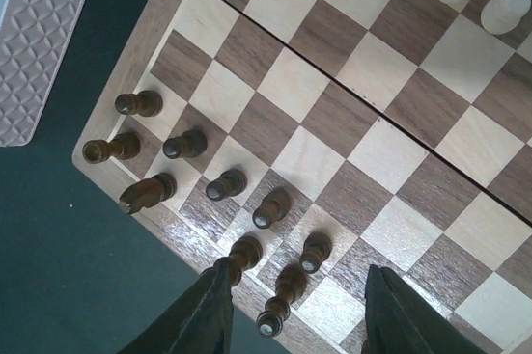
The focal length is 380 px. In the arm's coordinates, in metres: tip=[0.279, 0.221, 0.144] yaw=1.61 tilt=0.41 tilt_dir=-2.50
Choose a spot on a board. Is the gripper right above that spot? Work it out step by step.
Board: pixel (395, 208)
Where the gripper would land: (346, 194)
Gap right in the picture ≈ 0.025 m
Gap up in the picture ≈ -0.006 m
Picture right, in the arm's axes = (cos(yaw), sin(yaw)) = (cos(1.61), sin(1.61)) = (-0.039, 0.999)
Picture up, in the arm's axes = (-sin(yaw), cos(yaw)) = (-0.999, -0.039)
Move = gap right · picture right + gap up · picture up = 0.025 · (-0.039, 0.999) + (-0.006) · (-0.999, -0.039) = (0.005, 0.025) m
Goal = tip + move = (0.279, 0.221) + (0.005, 0.025) = (0.284, 0.246) m
Distance to move = √(0.005² + 0.025²) = 0.025 m
Lined up (within 0.02 m)? 0.025 ≥ 0.02, so no
